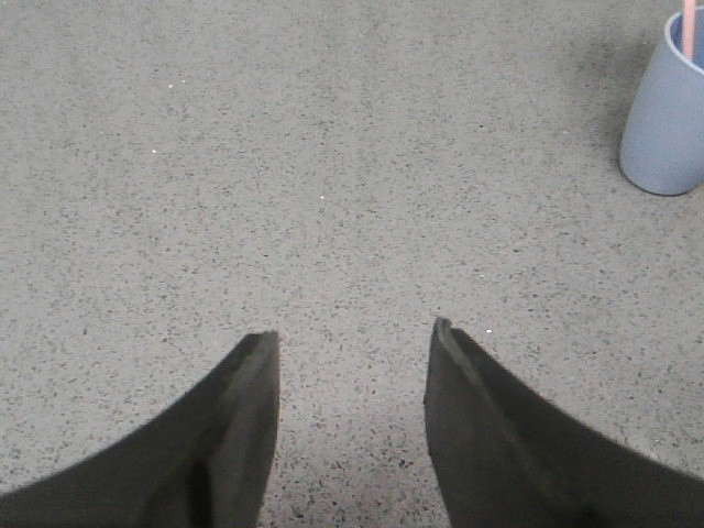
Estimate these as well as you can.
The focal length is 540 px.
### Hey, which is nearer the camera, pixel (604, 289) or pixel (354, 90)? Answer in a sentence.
In the depth comparison of pixel (604, 289) and pixel (354, 90), the closer one is pixel (604, 289).

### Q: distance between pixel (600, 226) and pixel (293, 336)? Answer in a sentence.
distance from pixel (600, 226) to pixel (293, 336) is roughly 218 mm

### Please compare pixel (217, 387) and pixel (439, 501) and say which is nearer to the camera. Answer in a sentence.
In the depth comparison of pixel (217, 387) and pixel (439, 501), the closer one is pixel (217, 387).

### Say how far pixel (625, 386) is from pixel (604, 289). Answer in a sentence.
In the real scene, pixel (625, 386) and pixel (604, 289) are separated by 62 mm, point to point.

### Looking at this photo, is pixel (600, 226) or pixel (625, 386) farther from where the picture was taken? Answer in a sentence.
Of the two, pixel (600, 226) and pixel (625, 386), the farther is pixel (600, 226).

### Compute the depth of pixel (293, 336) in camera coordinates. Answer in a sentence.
Measured from the camera, pixel (293, 336) is 321 mm away.

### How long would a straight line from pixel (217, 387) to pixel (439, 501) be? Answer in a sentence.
Measured point to point, pixel (217, 387) and pixel (439, 501) are 218 mm apart.

